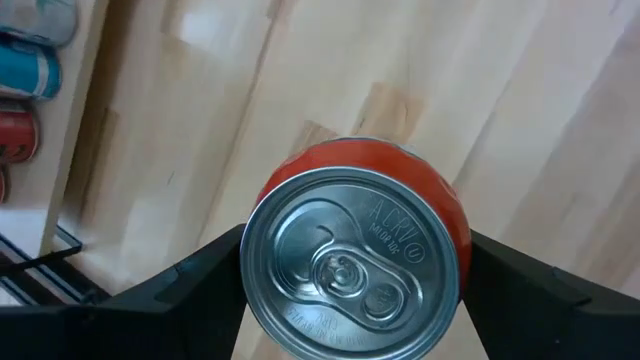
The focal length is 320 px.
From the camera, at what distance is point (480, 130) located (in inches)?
9.14

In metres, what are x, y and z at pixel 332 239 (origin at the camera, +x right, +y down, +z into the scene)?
(0.002, 0.014, 0.080)

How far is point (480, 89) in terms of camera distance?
22.9 cm

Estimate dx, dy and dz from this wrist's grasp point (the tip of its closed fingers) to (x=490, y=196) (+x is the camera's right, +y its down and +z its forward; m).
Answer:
(0.112, -0.009, 0.125)

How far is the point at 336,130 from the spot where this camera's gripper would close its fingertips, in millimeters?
170

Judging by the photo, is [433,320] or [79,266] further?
[79,266]

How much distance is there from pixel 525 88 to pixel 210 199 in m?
0.278

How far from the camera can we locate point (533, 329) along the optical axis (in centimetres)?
6.7

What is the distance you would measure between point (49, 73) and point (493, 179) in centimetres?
38.7

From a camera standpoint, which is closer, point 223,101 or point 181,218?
point 223,101

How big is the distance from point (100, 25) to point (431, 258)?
0.353 meters

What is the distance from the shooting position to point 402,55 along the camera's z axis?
0.801ft

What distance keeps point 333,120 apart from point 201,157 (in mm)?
137

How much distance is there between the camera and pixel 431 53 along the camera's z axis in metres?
0.237

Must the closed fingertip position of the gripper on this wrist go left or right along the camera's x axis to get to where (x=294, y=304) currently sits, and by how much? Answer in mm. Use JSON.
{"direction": "left", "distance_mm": 18}

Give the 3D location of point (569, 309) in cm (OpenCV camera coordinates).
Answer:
(4.5, 2.3, 5.9)

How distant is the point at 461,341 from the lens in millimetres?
252

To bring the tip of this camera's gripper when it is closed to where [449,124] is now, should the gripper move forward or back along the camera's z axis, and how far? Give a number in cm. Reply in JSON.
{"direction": "forward", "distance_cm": 12.9}

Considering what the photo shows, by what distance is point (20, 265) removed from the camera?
1.075ft

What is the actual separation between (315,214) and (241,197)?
0.235m

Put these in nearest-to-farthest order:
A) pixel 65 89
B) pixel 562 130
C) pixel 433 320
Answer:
pixel 433 320 → pixel 562 130 → pixel 65 89

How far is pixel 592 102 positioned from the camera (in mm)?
209

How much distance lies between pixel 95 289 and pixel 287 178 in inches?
16.23

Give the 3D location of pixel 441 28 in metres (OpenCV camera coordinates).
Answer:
(0.086, -0.112, 0.233)

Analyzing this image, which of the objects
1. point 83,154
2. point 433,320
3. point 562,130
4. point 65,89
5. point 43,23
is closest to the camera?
point 433,320

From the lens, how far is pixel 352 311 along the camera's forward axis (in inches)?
3.23

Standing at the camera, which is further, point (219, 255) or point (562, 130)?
point (562, 130)
